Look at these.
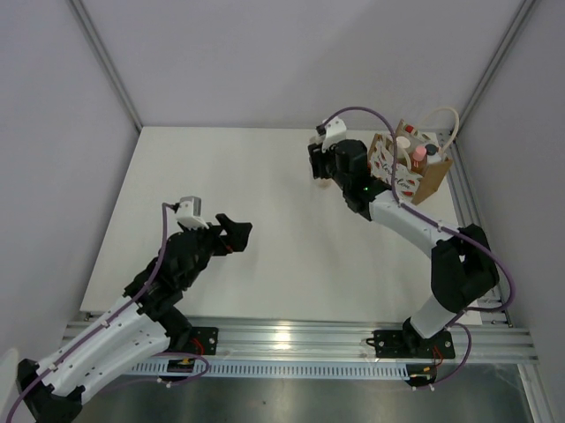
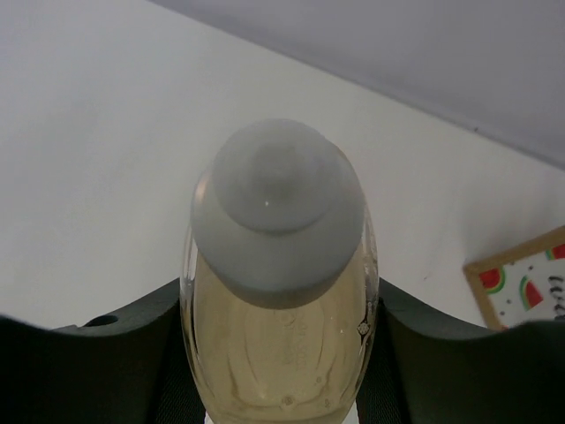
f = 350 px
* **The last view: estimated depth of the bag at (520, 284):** 28.3 cm
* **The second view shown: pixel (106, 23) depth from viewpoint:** 48.6 cm
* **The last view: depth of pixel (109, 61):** 45.5 cm
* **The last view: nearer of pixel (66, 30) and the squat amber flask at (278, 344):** the squat amber flask at (278, 344)
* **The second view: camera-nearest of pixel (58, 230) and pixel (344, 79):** pixel (58, 230)
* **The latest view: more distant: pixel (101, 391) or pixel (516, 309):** pixel (516, 309)
